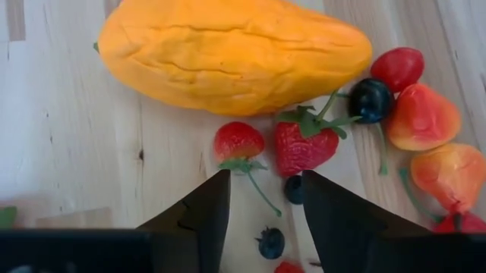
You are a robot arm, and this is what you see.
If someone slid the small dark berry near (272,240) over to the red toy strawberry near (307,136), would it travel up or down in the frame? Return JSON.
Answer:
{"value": "up"}
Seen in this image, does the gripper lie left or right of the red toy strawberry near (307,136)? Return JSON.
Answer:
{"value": "left"}
